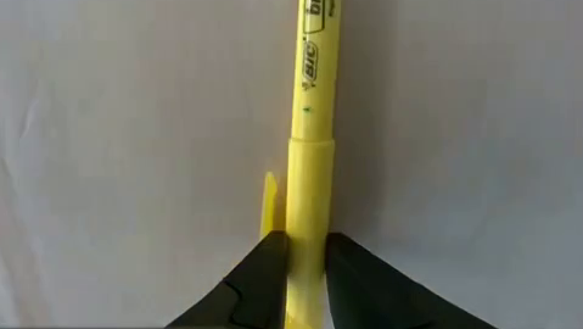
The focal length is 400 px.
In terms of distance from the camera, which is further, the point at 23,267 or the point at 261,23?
the point at 23,267

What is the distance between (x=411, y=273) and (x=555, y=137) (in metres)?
0.050

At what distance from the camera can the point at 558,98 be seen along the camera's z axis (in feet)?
0.319

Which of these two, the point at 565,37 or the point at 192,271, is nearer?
the point at 565,37

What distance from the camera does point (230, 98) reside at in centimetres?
10.2

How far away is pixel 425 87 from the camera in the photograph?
0.099 metres

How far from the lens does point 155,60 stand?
101mm

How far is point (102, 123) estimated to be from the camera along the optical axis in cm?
10.6

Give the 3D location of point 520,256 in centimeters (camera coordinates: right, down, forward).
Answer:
(6.2, 2.5, 10.7)

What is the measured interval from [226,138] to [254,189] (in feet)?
0.052

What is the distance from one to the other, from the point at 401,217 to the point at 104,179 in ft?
0.273

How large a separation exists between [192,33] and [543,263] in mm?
110

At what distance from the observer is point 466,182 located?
0.103m

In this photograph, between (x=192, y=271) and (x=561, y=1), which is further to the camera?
(x=192, y=271)

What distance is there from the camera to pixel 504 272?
0.108 m

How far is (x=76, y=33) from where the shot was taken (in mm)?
101

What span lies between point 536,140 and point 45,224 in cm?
13.8

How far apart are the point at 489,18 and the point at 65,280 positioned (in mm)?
138

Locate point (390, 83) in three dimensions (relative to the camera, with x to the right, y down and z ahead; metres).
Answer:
(0.024, -0.020, 0.099)

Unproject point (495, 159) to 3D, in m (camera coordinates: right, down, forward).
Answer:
(0.052, -0.001, 0.101)

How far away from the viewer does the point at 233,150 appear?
10.5 centimetres
